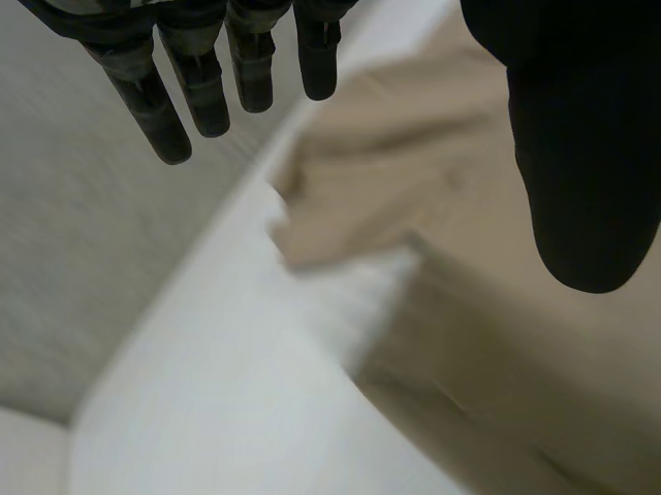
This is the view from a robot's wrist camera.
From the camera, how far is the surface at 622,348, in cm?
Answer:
21 cm
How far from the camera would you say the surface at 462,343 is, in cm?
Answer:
28 cm
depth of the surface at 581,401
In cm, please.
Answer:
21 cm
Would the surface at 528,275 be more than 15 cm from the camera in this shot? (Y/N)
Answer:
Y
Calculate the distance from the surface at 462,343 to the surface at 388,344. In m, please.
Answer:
0.06 m
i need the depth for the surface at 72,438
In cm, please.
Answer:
63 cm
